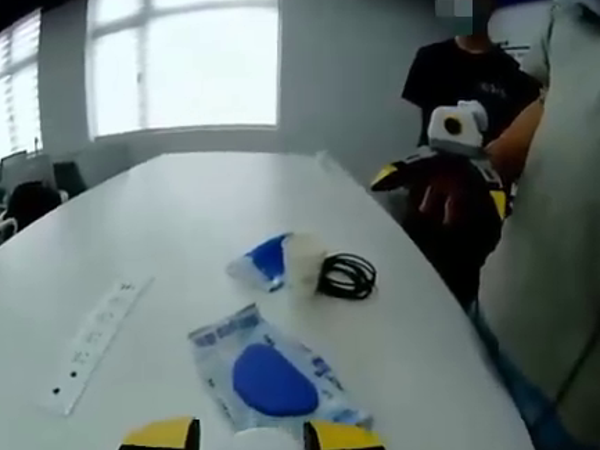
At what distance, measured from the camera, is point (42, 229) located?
0.694 m

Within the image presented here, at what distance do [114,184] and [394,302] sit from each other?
1.205 m

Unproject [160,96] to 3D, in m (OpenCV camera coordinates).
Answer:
(-1.138, -1.155, 2.148)

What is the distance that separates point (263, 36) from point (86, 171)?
2030 millimetres

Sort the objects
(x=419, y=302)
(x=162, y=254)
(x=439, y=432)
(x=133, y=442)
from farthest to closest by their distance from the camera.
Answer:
(x=162, y=254) > (x=419, y=302) > (x=439, y=432) > (x=133, y=442)

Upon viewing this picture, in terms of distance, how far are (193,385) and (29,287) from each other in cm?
47.2

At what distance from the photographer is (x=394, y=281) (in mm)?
526

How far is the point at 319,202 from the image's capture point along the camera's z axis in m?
0.900

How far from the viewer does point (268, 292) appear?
0.464 metres

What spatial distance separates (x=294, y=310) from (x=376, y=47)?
221.8 cm

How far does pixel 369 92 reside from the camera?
2069 millimetres

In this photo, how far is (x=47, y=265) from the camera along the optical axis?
0.500m

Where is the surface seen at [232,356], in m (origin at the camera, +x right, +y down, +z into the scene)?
(-0.083, 0.162, 0.332)

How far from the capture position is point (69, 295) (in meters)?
0.411

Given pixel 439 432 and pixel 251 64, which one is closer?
pixel 439 432

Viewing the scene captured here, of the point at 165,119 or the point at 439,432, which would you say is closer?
the point at 439,432

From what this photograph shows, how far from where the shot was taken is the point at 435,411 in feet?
0.882

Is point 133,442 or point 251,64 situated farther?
point 251,64

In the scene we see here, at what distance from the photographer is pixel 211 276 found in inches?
19.74

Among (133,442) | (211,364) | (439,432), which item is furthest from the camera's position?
(211,364)

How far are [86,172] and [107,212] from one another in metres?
2.146

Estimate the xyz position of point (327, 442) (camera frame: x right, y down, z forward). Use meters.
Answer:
(0.011, 0.068, 0.075)

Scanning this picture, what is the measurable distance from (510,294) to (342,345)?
10.67 inches
